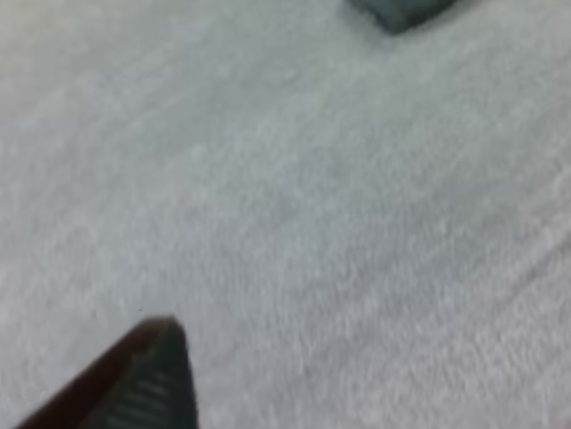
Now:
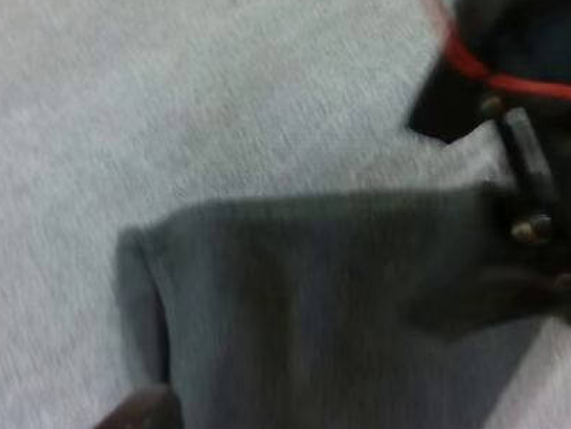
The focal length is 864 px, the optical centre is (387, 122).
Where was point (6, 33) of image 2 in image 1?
[181, 89]
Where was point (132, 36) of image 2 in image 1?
[288, 88]
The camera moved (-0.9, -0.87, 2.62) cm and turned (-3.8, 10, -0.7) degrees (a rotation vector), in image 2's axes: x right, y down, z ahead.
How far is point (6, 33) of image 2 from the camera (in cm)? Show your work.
Match in image 1: (181, 89)
Lens distortion: small
With the camera's turn undone = (181, 89) rotated by (3.8, -10, 0.7) degrees = (12, 24)
Shift in y = 24 − 33 = -9 px, too small to triangulate
Depth ≈ 45.4 cm
